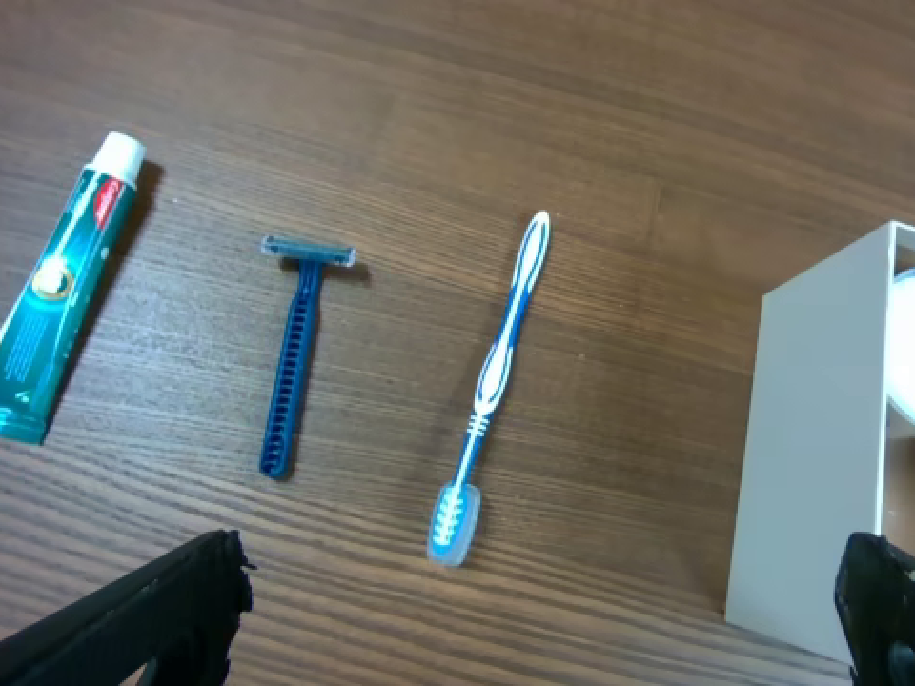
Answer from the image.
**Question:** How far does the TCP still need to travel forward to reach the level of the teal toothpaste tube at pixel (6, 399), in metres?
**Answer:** 0.152 m

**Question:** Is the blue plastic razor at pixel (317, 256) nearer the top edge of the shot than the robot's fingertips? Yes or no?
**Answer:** yes

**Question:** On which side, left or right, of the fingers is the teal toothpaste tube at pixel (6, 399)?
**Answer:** left

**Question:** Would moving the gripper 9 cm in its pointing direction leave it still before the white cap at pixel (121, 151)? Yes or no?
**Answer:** yes

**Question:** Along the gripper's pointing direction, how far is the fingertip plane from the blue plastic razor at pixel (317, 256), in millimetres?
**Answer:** 215 mm

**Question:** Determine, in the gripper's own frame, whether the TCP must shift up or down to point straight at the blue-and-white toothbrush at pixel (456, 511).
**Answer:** down

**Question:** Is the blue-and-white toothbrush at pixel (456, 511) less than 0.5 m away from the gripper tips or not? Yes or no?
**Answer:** yes

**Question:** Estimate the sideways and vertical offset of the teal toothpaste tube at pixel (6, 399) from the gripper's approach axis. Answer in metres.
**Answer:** left: 0.228 m / down: 0.063 m

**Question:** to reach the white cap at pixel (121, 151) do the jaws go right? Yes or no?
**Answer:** no

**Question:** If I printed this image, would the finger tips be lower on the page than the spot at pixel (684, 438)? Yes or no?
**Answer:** yes

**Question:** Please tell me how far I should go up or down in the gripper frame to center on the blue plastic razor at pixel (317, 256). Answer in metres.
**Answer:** down: 0.020 m

